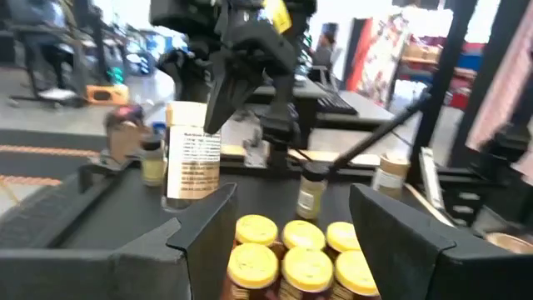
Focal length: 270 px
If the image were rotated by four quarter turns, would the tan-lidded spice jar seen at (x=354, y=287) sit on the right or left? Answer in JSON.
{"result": "right"}
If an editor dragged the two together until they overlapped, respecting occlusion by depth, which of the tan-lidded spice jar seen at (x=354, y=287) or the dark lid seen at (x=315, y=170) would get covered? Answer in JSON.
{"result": "the dark lid"}
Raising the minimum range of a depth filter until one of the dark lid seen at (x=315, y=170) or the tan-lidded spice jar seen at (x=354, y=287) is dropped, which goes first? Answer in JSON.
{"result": "the tan-lidded spice jar"}
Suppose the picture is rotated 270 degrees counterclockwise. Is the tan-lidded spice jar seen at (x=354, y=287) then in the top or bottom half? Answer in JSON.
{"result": "bottom"}
